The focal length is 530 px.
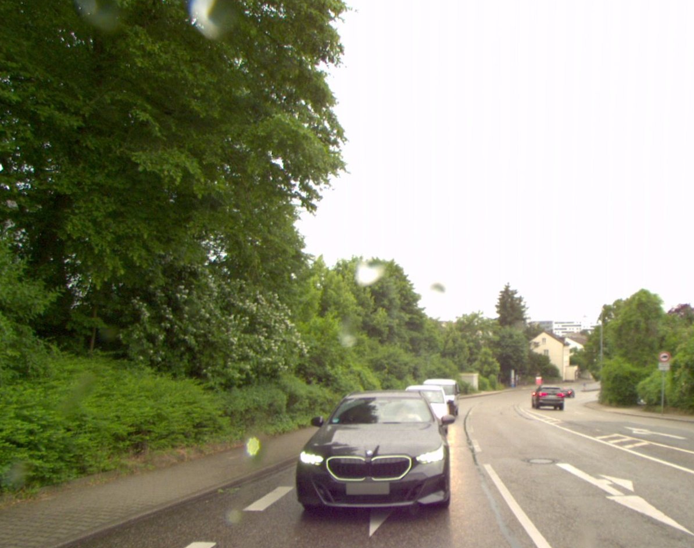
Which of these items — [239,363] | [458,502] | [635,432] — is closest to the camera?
[458,502]

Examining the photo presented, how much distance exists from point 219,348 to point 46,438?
5.83 meters

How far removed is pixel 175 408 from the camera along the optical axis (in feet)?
33.9

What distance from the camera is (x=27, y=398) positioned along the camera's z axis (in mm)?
8338

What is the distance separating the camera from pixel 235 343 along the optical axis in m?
13.1

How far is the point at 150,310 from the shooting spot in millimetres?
13435

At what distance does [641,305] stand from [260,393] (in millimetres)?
41945

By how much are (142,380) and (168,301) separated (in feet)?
9.89

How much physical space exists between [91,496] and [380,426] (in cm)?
430

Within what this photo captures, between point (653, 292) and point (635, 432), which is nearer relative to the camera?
point (635, 432)

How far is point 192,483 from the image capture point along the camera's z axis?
866 centimetres

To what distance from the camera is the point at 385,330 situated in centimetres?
4677

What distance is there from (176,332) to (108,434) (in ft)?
14.3

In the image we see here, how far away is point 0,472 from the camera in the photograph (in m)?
6.76

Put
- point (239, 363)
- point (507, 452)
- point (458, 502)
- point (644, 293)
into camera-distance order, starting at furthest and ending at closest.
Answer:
point (644, 293)
point (239, 363)
point (507, 452)
point (458, 502)

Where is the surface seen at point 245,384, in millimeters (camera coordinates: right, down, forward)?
(-2718, 3101, 14816)

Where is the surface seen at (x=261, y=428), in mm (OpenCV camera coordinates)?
(-2278, 4225, 14324)

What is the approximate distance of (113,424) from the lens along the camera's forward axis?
876 cm

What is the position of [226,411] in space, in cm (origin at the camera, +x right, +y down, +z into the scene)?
(-276, 325, 1246)

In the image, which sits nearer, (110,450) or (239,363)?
(110,450)

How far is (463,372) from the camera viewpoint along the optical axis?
74806mm

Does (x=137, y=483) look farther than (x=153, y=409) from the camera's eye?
No

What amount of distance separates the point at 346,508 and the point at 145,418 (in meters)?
5.08
